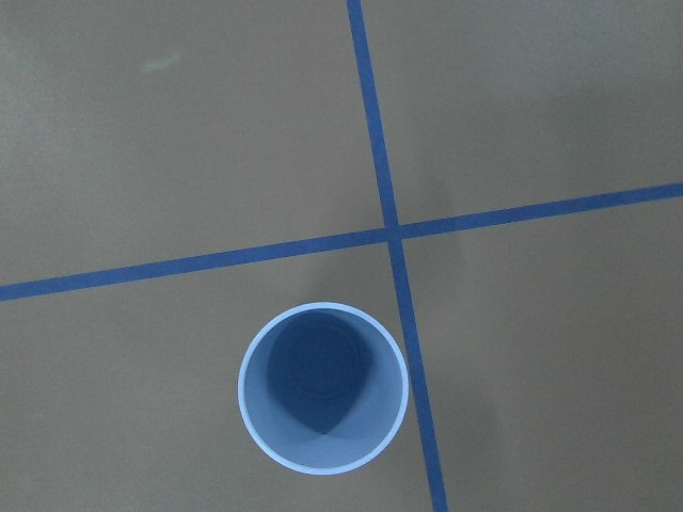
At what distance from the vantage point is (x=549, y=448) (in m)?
0.342

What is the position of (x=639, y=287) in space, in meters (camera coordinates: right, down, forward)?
(0.212, 0.020, 0.353)

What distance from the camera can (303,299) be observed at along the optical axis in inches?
13.45

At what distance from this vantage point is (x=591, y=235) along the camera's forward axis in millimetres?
354

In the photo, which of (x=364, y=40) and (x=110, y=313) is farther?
(x=364, y=40)

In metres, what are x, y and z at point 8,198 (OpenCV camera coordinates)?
(-0.227, -0.041, 0.337)

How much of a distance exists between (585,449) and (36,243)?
0.401 meters

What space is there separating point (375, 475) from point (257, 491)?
7.9 centimetres

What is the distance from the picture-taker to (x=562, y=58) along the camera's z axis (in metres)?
0.362

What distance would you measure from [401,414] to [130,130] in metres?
0.263

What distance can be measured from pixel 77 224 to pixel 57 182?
1.27 inches

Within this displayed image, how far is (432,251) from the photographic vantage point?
348mm

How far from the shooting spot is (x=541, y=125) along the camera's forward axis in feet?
1.175

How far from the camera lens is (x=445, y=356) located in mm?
343

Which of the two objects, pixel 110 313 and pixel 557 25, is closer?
pixel 110 313

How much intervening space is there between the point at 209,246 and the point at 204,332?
0.191ft

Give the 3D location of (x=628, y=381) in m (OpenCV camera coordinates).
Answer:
(0.201, 0.086, 0.348)

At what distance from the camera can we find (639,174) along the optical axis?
0.359 m

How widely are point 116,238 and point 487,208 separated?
257 mm

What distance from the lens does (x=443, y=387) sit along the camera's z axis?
1.121 feet

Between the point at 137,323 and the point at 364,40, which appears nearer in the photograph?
the point at 137,323
